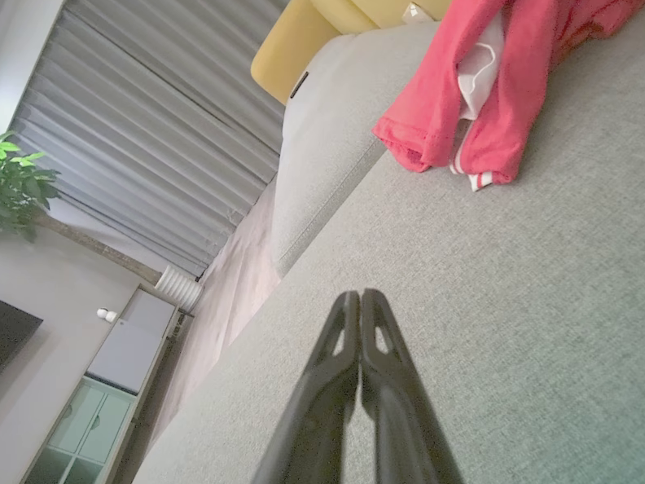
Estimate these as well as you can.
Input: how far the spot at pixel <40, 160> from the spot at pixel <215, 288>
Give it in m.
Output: 2.15 meters
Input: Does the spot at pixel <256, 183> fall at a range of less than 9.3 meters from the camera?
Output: yep
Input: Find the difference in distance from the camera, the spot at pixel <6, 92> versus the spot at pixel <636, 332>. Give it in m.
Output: 3.48 meters
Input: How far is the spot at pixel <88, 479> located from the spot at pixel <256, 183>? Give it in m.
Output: 2.78 meters
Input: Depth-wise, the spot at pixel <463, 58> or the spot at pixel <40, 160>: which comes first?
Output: the spot at pixel <463, 58>
